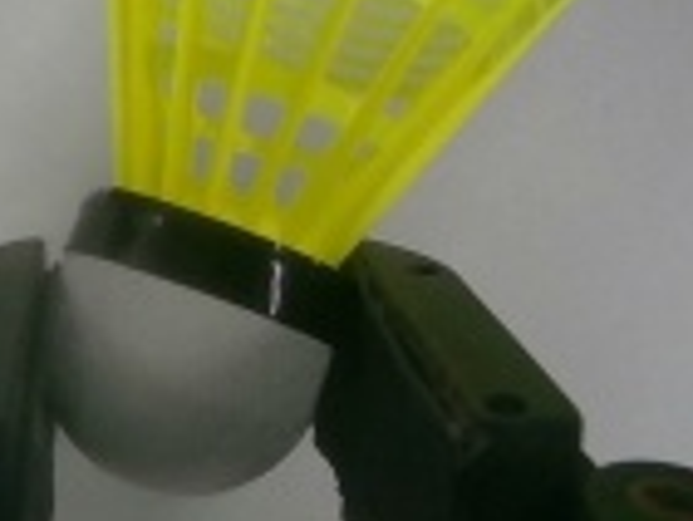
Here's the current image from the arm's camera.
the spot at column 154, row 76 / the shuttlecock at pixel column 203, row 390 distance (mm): 27
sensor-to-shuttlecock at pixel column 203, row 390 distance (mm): 89
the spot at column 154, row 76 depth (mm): 89
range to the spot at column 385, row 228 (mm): 203
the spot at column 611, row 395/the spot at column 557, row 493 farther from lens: spot at column 611, row 395
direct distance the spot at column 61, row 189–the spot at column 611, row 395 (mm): 115
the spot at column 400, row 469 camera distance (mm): 85
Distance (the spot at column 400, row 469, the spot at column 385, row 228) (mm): 120
